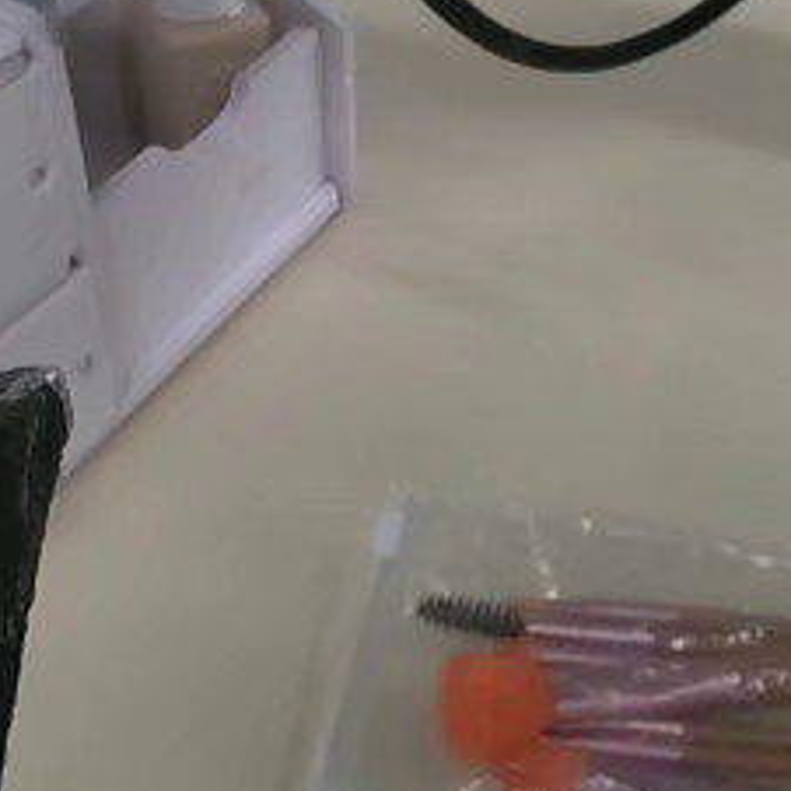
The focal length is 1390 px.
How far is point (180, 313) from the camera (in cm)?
37.5
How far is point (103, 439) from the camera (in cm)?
35.0
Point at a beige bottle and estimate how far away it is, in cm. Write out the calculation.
Position in the image: (190, 29)
Endpoints: (128, 42), (255, 1)
Apparent span = √((255 - 128)² + (42 - 1)²) = 133 px
Real span ≈ 3.7 cm
Distance from the camera = focal length × real span / apparent span = 1390 × 3.7 / 133 = 38.7 cm
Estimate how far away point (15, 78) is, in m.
0.283
